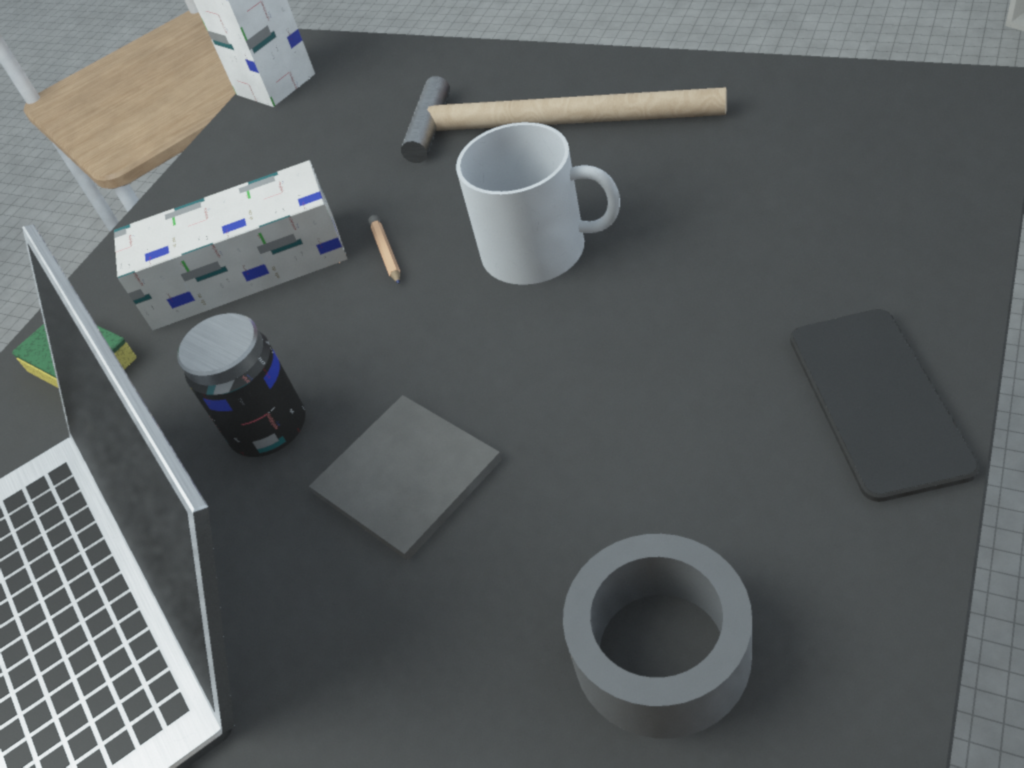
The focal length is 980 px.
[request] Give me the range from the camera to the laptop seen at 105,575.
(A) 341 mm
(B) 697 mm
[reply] B
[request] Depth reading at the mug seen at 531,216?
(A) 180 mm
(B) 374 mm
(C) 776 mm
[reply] C
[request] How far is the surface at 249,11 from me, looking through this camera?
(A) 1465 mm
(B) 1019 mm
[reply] B
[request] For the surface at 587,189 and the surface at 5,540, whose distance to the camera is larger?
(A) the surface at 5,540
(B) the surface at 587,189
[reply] B
